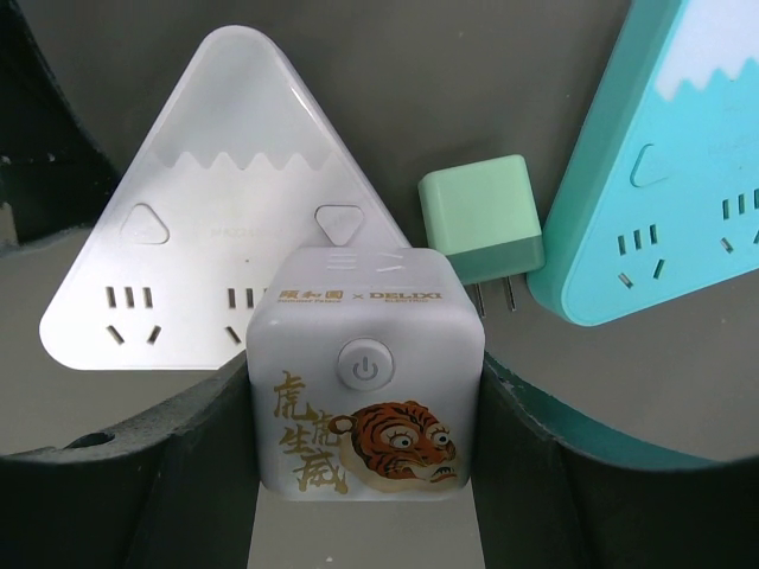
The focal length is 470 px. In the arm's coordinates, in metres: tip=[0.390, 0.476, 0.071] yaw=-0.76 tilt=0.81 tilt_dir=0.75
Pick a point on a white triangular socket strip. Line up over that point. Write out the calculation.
White triangular socket strip: at (235, 168)
Going straight down, the gripper lands at: (367, 351)
Gap right in the image ≈ -0.044 m
Gap up in the image ≈ 0.059 m
Image right, in the arm's axes = (cos(yaw), sin(yaw)) = (cos(-0.76), sin(-0.76)) = (0.725, -0.689)
Image up, in the arm's axes = (-sin(yaw), cos(yaw)) = (0.689, 0.725)
Move = gap right × image right + gap up × image up = -0.044 × (0.725, -0.689) + 0.059 × (0.689, 0.725) = (0.009, 0.073) m
Goal = tip + move = (0.390, 0.476) + (0.009, 0.073) = (0.399, 0.549) m
Length of the move = √(0.009² + 0.073²) = 0.074 m
Lined up before moving (within 0.02 m)? 0.074 ≥ 0.02, so no
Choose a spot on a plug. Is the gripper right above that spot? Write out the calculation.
Plug: at (478, 206)
Going straight down, the gripper lands at: (367, 351)
Gap right in the image ≈ 0.042 m
Gap up in the image ≈ 0.048 m
Image right, in the arm's axes = (cos(yaw), sin(yaw)) = (cos(-0.76), sin(-0.76)) = (0.725, -0.689)
Image up, in the arm's axes = (-sin(yaw), cos(yaw)) = (0.689, 0.725)
Move = gap right × image right + gap up × image up = 0.042 × (0.725, -0.689) + 0.048 × (0.689, 0.725) = (0.064, 0.006) m
Goal = tip + move = (0.390, 0.476) + (0.064, 0.006) = (0.454, 0.482) m
Length of the move = √(0.064² + 0.006²) = 0.064 m
Lined up (within 0.02 m)? 0.064 ≥ 0.02, so no
